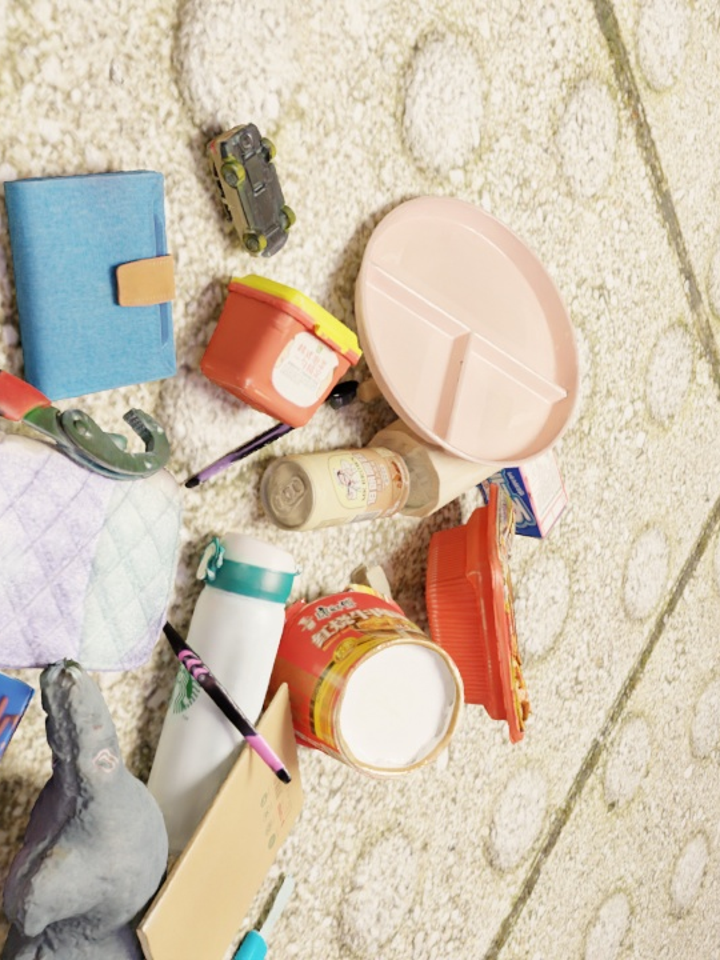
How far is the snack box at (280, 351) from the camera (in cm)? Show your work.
Edges: (231, 279), (358, 362)
Actual size ≈ 10.5 cm
Size in pixels = √((358 - 231)² + (362 - 279)²) = 152 px
Focal length ≈ 1220 px
Depth = focal length × actual size / size in pixels = 1220 × 10.5 / 152 = 84.3 cm
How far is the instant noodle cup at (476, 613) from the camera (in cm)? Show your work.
Edges: (494, 487), (515, 742)
Actual size ≈ 22.2 cm
Size in pixels = √((515 - 494)² + (742 - 487)²) = 256 px
Depth = focal length × actual size / size in pixels = 1220 × 22.2 / 256 = 105.8 cm
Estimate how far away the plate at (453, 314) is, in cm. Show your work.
Edges: (462, 201), (462, 459)
Actual size ≈ 20.7 cm
Size in pixels = 459 - 201 = 258 px
Depth = focal length × actual size / size in pixels = 1220 × 20.7 / 258 = 97.9 cm
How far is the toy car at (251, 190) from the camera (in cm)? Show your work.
Edges: (233, 128), (273, 255)
Actual size ≈ 9.1 cm
Size in pixels = √((273 - 233)² + (255 - 128)²) = 133 px
Depth = focal length × actual size / size in pixels = 1220 × 9.1 / 133 = 83.5 cm
